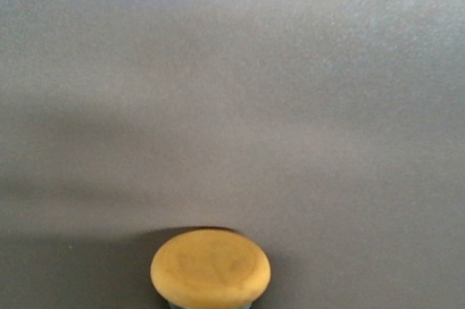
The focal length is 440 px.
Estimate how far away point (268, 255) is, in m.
0.16
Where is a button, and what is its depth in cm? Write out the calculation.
Location: (209, 269)
Edge pixels: (150, 270), (271, 270)
Size in pixels = 271 − 150 = 121 px
True size ≈ 3.8 cm
Depth = focal length × true size ÷ size in pixels = 440 × 3.8 ÷ 121 = 13.8 cm
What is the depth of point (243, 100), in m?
0.14
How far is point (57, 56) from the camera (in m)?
0.13
